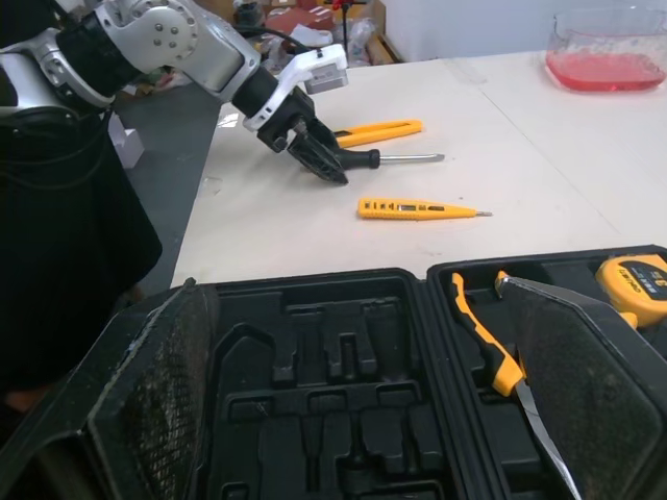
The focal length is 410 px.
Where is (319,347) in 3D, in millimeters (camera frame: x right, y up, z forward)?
(-10, -63, 271)

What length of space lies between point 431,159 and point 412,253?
15.8cm

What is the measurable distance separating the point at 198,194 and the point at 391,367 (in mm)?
302

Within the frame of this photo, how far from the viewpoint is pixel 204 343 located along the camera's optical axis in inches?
3.43

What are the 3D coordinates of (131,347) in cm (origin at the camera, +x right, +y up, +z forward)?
(-3.2, -1.5, 6.4)

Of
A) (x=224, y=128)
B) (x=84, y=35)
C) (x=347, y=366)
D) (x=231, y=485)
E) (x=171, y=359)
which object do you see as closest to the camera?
(x=171, y=359)

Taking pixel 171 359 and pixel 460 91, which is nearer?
pixel 171 359

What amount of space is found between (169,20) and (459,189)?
0.985 ft

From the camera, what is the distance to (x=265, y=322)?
0.930 ft

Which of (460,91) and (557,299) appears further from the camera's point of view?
(460,91)

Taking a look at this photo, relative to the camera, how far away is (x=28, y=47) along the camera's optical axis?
318 mm

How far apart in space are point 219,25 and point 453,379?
0.350m

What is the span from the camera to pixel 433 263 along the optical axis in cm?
33.9

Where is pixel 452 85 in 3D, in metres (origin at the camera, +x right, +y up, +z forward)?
(0.180, 0.253, 0.620)

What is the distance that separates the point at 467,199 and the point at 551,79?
34.7 cm

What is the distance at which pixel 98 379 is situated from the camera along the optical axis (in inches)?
2.28

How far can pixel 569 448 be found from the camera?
7.2cm

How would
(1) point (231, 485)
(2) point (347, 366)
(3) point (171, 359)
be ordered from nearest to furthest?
(3) point (171, 359) → (1) point (231, 485) → (2) point (347, 366)

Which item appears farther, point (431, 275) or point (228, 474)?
point (431, 275)

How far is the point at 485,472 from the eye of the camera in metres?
0.198

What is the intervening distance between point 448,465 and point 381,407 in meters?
0.046

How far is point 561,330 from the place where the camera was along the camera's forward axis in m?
0.075

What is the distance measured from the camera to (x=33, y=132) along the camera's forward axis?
1.033 ft
